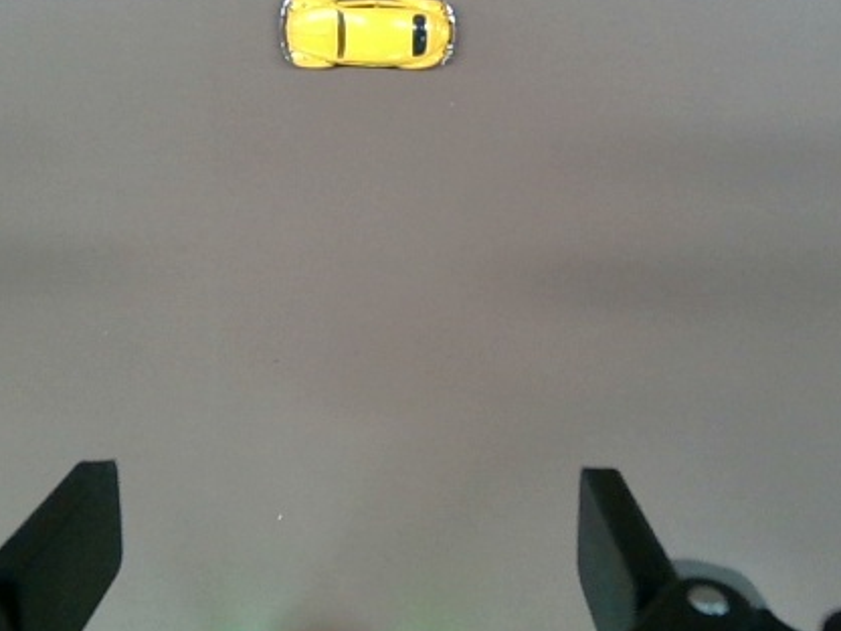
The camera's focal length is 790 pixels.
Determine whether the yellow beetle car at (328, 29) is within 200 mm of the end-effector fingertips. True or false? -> false
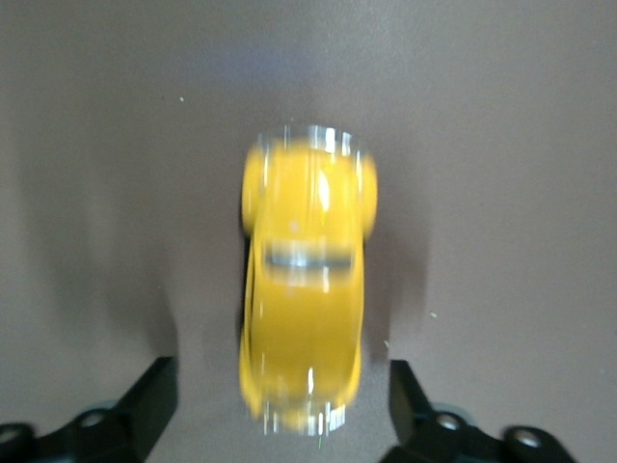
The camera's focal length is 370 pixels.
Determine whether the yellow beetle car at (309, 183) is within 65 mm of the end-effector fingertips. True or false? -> false
